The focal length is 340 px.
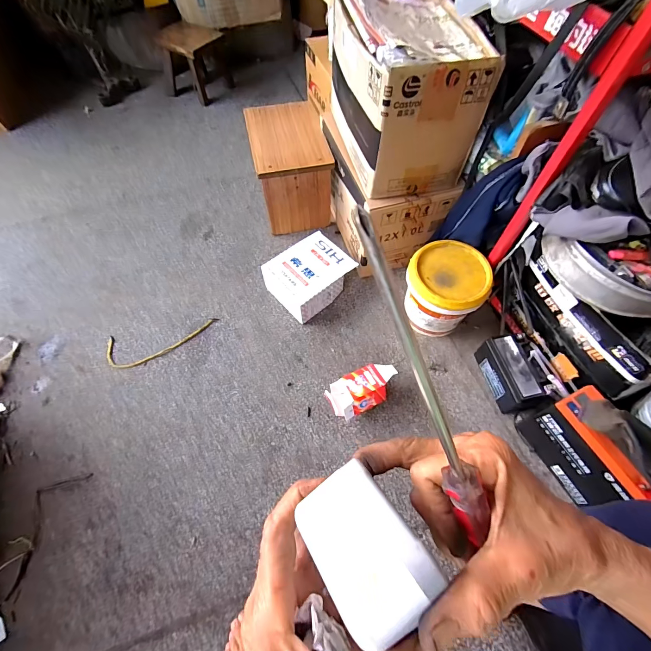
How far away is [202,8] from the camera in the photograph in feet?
4.080

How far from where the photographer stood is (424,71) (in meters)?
0.534

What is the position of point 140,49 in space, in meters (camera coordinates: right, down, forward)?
(-0.725, -1.081, 1.314)

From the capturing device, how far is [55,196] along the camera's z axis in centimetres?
107.8

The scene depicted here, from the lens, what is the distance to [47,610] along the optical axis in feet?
1.870

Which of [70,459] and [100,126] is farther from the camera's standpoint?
[100,126]

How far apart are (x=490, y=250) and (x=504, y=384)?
0.953 feet

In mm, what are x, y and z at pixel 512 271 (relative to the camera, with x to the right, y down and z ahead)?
(404, -118, 726)

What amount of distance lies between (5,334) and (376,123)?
3.222 feet

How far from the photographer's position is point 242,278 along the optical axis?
91.7 cm

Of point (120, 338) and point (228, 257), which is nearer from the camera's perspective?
point (120, 338)

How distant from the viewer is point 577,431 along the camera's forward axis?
0.572 metres

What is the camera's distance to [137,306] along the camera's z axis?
2.869ft

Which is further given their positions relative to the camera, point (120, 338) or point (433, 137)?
point (120, 338)

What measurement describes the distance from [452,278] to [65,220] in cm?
113.5

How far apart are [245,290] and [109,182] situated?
25.38 inches

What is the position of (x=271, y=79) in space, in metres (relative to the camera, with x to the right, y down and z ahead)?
(-0.227, -1.032, 1.408)

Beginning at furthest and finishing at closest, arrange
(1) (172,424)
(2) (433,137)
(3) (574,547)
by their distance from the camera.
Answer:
(1) (172,424) → (2) (433,137) → (3) (574,547)

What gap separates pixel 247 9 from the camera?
49.69 inches

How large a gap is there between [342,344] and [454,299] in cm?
28.1

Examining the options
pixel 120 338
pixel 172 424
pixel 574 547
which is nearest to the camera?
pixel 574 547

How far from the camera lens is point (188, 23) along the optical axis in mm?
1288

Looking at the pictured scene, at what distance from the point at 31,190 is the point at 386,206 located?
3.862 ft
